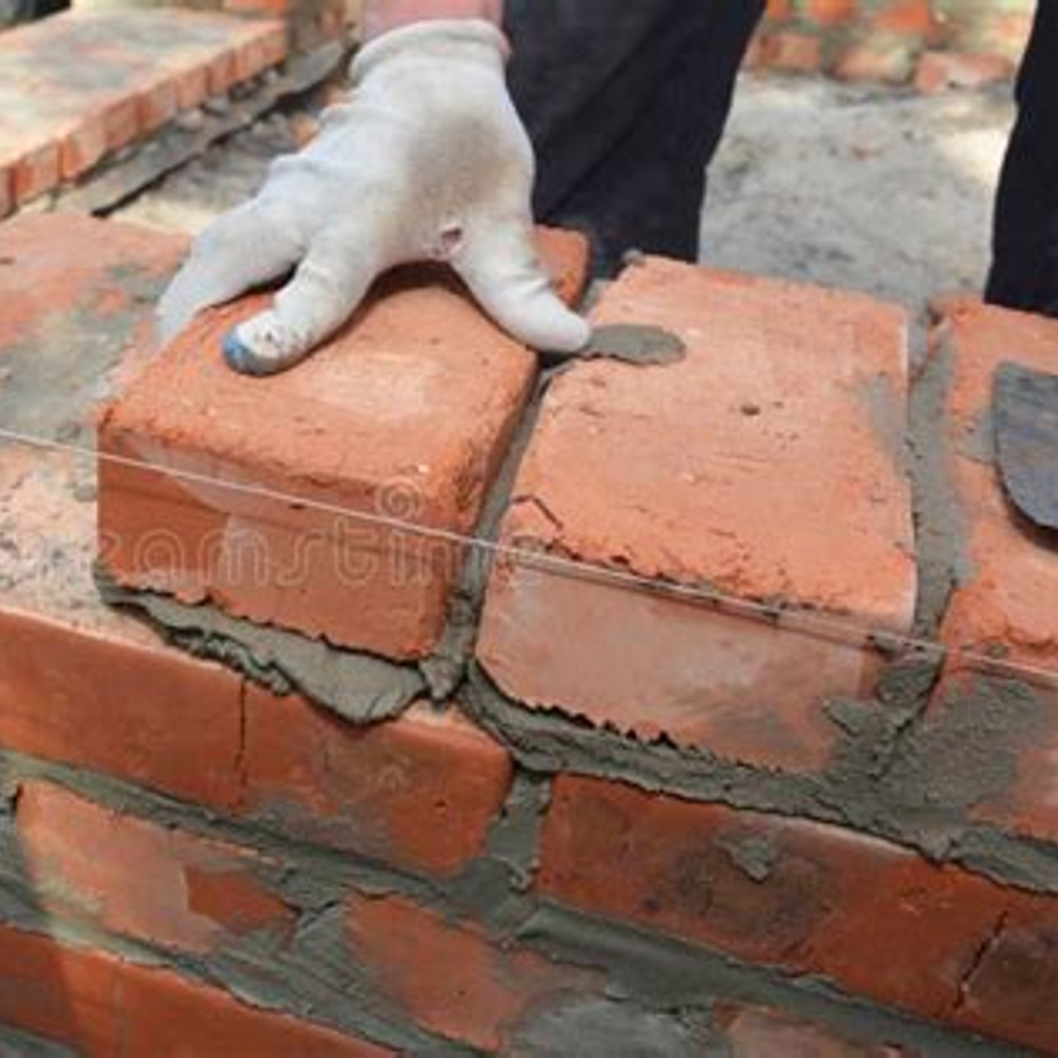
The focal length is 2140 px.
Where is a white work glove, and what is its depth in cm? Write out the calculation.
Location: (386, 205)
Endpoints: (165, 339), (520, 122)
Size in pixels = √((520 − 165)² + (339 − 122)²) = 416 px
Actual size ≈ 15.6 cm
Distance from the camera = focal length × actual size ÷ size in pixels = 2140 × 15.6 ÷ 416 = 80.2 cm
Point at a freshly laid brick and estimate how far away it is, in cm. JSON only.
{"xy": [138, 684], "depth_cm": 75.2}
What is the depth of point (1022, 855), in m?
0.694
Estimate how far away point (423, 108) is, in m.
0.805
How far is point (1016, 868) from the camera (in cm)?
69.6
